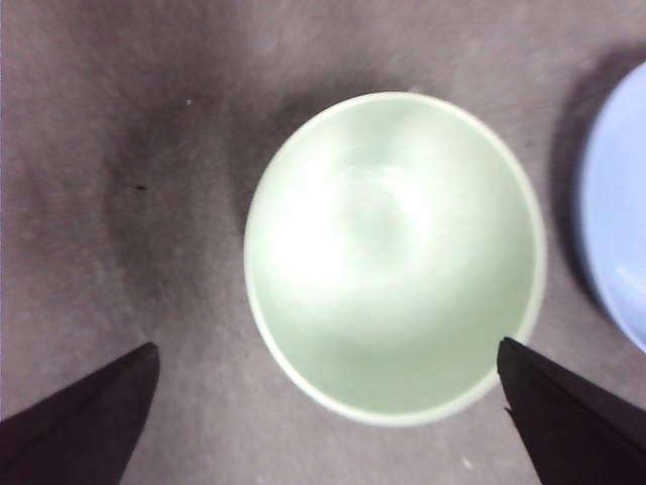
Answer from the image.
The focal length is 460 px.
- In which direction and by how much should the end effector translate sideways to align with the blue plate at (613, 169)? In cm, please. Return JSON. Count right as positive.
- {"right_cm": 17.3}
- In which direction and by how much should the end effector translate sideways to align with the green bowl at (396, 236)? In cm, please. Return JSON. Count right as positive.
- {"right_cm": 3.5}
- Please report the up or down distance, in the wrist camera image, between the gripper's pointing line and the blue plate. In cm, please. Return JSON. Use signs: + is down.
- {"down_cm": -1.4}
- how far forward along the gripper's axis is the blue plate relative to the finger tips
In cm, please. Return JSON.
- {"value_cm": 17.7}
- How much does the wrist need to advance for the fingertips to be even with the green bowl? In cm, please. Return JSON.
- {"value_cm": 13.0}
